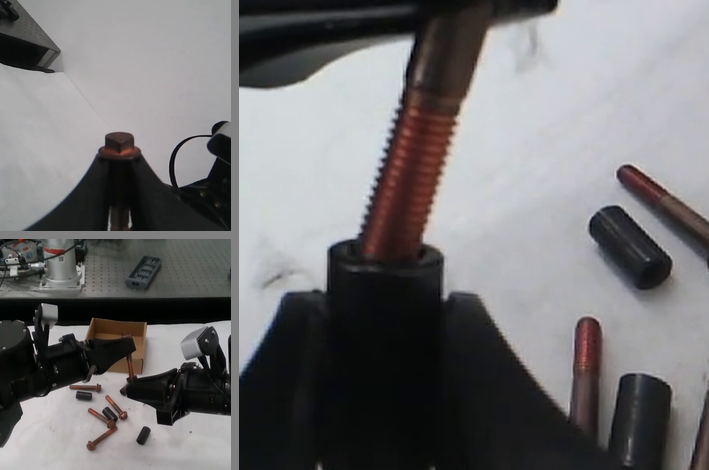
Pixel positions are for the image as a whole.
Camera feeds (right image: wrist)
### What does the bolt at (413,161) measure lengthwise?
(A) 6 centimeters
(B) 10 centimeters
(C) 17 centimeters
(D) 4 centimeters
D

